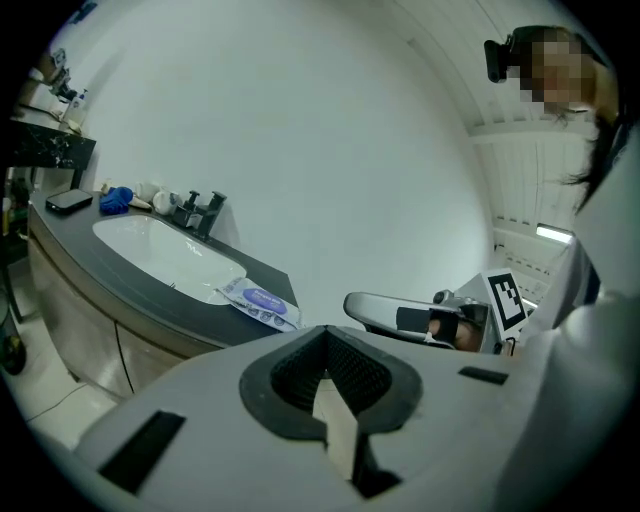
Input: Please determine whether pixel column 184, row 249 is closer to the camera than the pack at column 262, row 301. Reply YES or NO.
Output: NO.
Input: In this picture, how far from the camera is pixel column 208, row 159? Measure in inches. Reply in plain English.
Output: Pixel column 208, row 159 lies at roughly 17.8 in from the camera.
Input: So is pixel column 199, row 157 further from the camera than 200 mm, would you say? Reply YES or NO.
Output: YES.
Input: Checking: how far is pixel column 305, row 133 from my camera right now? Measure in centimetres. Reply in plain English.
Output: From the lens, pixel column 305, row 133 is about 54.5 cm away.
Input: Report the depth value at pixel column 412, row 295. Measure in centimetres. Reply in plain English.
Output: Pixel column 412, row 295 sits 114.9 cm from the camera.
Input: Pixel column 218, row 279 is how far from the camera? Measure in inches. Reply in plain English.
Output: In camera coordinates, pixel column 218, row 279 has a depth of 18.7 in.
